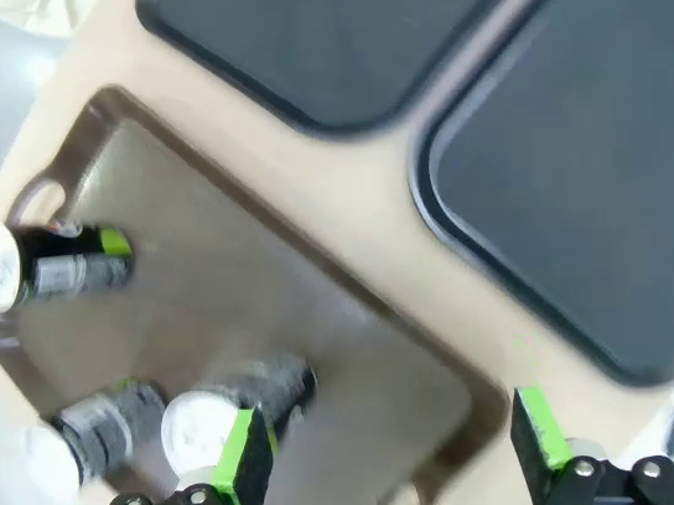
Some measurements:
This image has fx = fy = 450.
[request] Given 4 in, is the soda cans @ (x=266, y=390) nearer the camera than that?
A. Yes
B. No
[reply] B.
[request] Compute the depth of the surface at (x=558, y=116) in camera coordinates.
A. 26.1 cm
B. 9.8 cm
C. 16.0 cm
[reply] A.
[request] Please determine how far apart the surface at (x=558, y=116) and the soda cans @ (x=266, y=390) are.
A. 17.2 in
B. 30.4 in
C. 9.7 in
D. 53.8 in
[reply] C.
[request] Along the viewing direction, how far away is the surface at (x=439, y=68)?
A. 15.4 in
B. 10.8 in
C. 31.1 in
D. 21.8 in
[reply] B.
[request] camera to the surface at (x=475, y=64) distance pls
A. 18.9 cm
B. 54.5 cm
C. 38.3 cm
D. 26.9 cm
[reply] D.
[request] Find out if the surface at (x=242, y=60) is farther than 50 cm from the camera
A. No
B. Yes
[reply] A.
